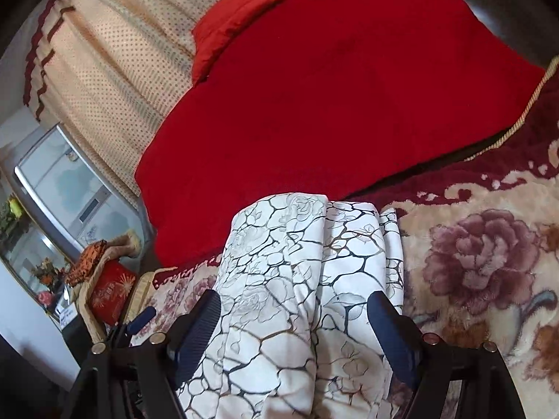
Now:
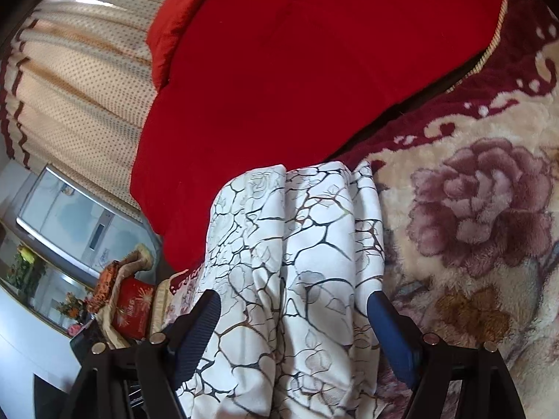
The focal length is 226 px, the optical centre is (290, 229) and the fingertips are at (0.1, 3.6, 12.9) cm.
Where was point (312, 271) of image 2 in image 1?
[353, 293]
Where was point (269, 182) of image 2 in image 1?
[312, 208]
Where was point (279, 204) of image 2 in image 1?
[321, 231]
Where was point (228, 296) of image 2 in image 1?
[269, 305]
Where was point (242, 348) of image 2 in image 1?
[288, 352]
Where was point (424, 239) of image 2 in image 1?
[436, 281]
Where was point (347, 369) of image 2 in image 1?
[381, 373]
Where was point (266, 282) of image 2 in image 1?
[305, 298]
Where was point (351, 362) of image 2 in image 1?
[383, 368]
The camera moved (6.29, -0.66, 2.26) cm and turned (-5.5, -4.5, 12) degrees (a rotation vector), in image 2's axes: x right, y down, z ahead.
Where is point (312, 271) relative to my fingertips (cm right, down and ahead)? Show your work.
Match in image 1: (353, 293)
Lens distortion: small
Without the rotation = (353, 293) rotated by (5.5, 4.5, -12) degrees = (381, 255)
Shift in x = 381 - 312 = 69 px
Pixels from centre = 381 - 290 = 91 px
Depth = (focal length * move right - pixels from centre * move ahead) / shift = (226 * 6.29 - 91 * 2.26) / 69 = (1421.54 - 205.66) / 69 = 1215.88 / 69 = 17.6 cm
Right of the camera = (x - centre x) * depth / focal length = (312 - 290) * 17.6 / 226 = 1.7 cm
Down from the camera = (y - centre y) * depth / focal length = (271 - 229) * 17.6 / 226 = 3.3 cm
Offset = (right, down, depth) - fingertips = (1.7, 3.3, 17.6) - (0.1, 3.6, 12.9) = (1.6, -0.3, 4.7) cm
If I closed now, would that point be between the fingertips? no
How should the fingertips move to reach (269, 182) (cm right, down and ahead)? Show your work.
Match in image 1: (312, 208)
Lens distortion: small
Without the rotation = (312, 208) rotated by (5.5, 4.5, -12) degrees = (323, 180)
Shift in x = 323 - 269 = 54 px
Pixels from centre = 323 - 290 = 33 px
Depth = (focal length * move right - pixels from centre * move ahead) / shift = (226 * 6.29 - 33 * 2.26) / 54 = (1421.54 - 74.58) / 54 = 1346.96 / 54 = 24.9 cm
Right of the camera = (x - centre x) * depth / focal length = (269 - 290) * 24.9 / 226 = -2.3 cm
Down from the camera = (y - centre y) * depth / focal length = (182 - 229) * 24.9 / 226 = -5.2 cm
Offset = (right, down, depth) - fingertips = (-2.3, -5.2, 24.9) - (0.1, 3.6, 12.9) = (-2.4, -8.8, 12.0) cm
If I closed now, would that point be between the fingertips? no
